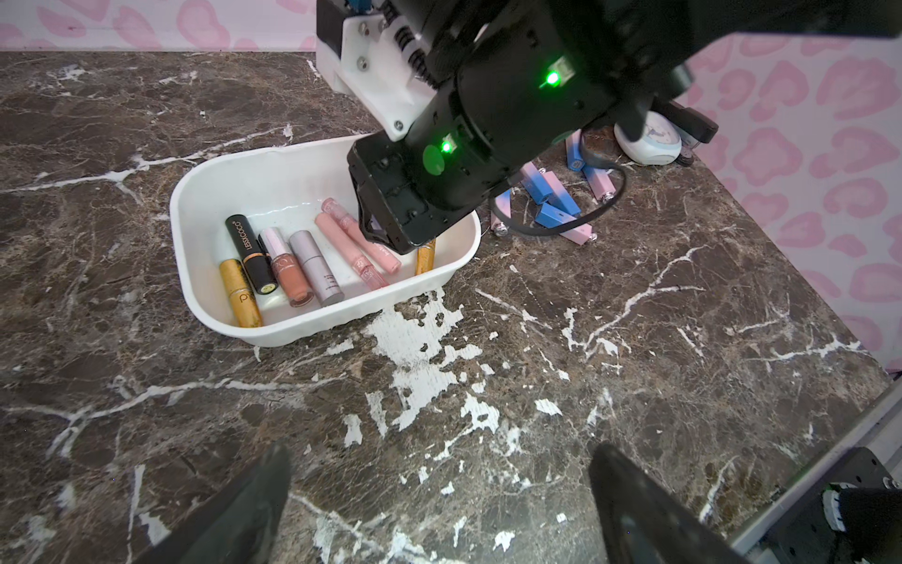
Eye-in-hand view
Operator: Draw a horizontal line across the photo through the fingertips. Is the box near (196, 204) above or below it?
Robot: above
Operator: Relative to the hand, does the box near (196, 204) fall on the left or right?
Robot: left
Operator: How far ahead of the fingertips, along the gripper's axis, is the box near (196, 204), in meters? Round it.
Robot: 0.21
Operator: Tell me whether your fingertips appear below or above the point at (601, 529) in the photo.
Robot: above
